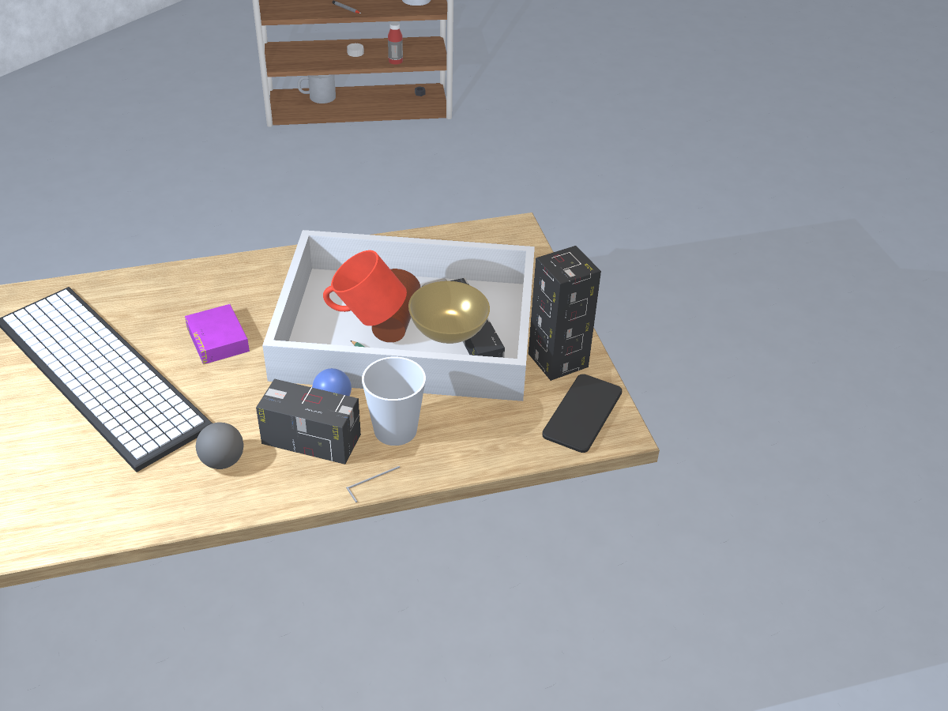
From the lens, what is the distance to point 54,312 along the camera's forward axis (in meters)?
1.77

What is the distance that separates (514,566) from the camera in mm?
2169

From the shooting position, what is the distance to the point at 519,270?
185.7 centimetres

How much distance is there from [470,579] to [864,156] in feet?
6.67

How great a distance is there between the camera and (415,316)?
5.601 feet

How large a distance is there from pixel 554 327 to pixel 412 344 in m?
0.25

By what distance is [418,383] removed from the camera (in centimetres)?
157.5

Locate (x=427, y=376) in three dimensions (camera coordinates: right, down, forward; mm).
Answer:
(-71, 32, 1648)

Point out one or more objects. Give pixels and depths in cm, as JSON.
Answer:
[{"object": "box", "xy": [309, 421], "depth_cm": 152.0}, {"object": "phone", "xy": [582, 413], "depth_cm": 163.8}]

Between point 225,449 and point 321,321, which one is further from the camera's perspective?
point 321,321

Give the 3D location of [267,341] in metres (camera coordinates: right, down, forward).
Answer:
(-0.314, -0.021, 1.640)

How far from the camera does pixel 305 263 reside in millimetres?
1833

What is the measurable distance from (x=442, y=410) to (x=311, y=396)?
0.687 feet

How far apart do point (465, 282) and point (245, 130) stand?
181.0 cm

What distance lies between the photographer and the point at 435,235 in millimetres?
1981

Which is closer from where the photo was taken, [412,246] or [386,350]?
[386,350]

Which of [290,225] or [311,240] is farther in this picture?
[290,225]

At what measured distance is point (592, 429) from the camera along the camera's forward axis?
1.61m
